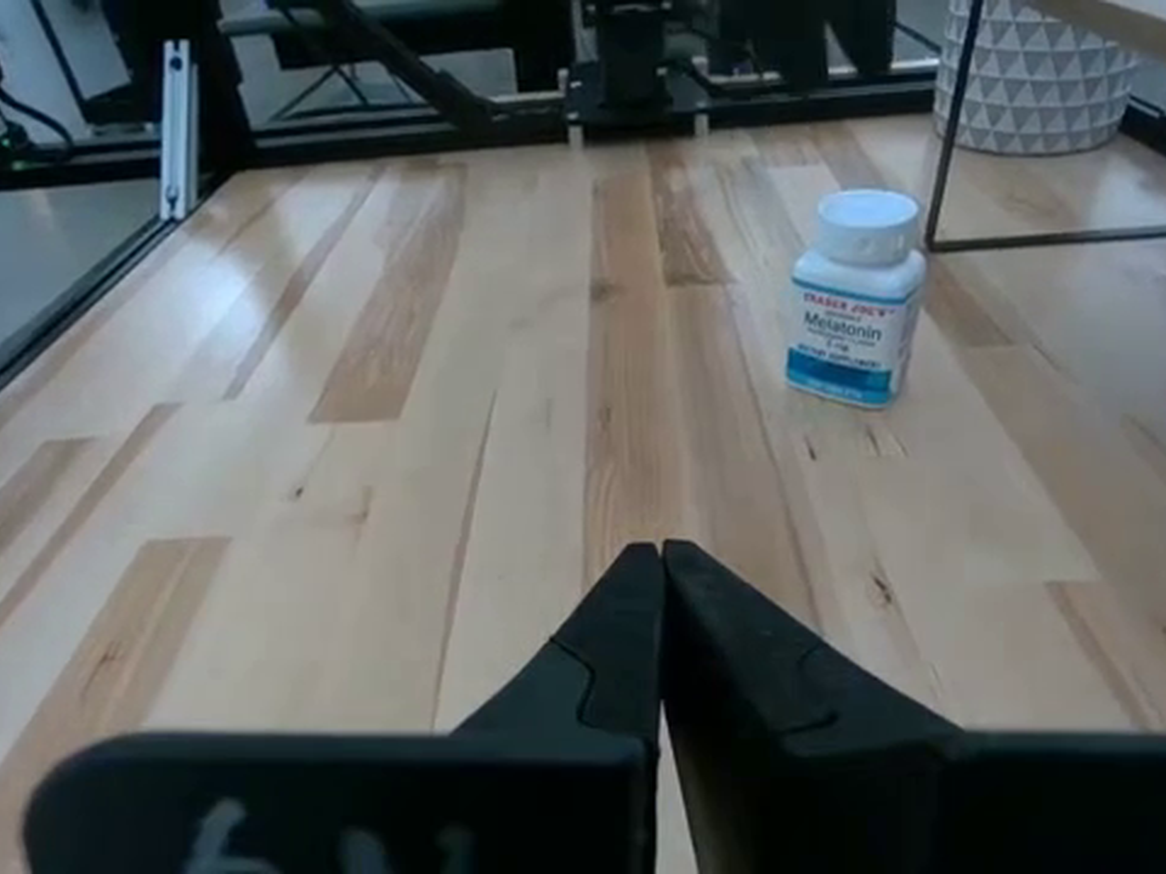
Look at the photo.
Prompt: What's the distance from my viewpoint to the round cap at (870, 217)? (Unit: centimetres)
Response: Roughly 30.6cm.

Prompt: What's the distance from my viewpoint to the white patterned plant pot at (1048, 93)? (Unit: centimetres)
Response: Roughly 54.0cm.

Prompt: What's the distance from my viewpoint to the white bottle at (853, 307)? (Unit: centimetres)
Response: Roughly 32.0cm.

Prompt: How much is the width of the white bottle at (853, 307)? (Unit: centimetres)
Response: Roughly 5.1cm.

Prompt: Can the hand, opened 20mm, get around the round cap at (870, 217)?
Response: No.

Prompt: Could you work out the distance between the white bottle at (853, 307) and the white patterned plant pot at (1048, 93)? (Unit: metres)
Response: Close to 0.356m.

